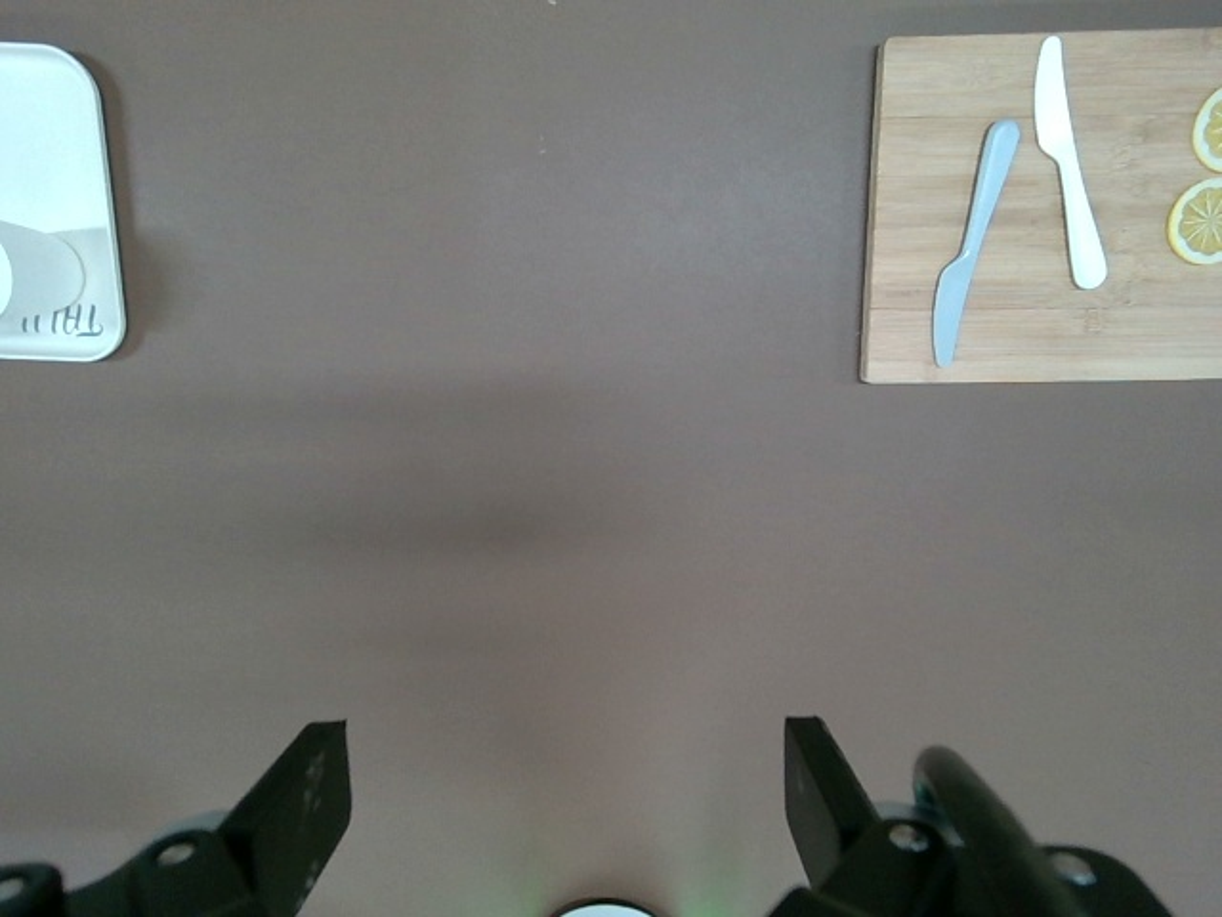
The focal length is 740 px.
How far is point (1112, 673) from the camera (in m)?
0.62
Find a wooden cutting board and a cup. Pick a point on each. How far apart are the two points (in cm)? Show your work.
Wooden cutting board: pixel (1138, 85), depth ≈ 50.9 cm
Cup: pixel (41, 266), depth ≈ 55.1 cm
Gap across the image ≈ 80.5 cm
Depth gap = 55.1 − 50.9 = 4.2 cm
Total distance = √(gap across the image² + depth gap²) = √(80.5² + 4.2²) = 80.6 cm
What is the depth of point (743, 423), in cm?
57.5
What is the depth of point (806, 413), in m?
0.57
